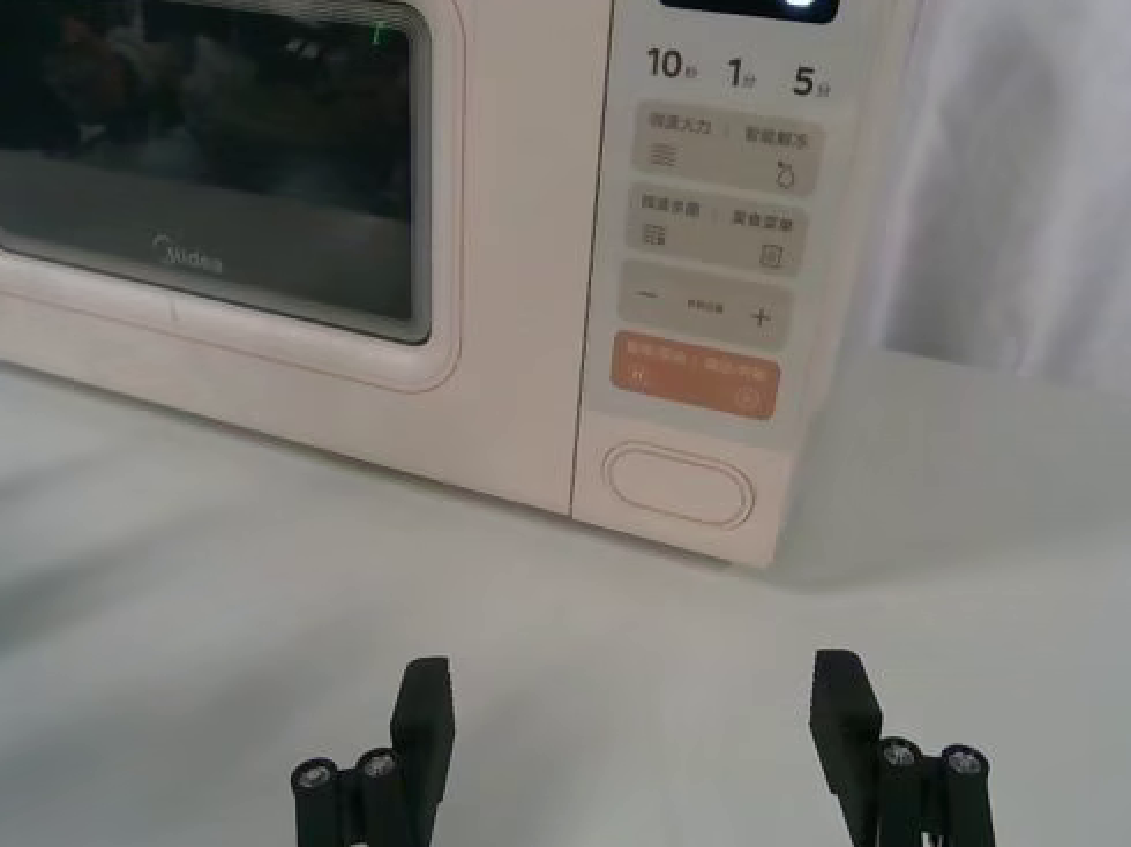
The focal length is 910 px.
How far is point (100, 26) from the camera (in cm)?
34.1
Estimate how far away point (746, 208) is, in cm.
28.7
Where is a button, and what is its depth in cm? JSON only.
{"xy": [670, 483], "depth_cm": 34.0}
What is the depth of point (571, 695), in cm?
30.4
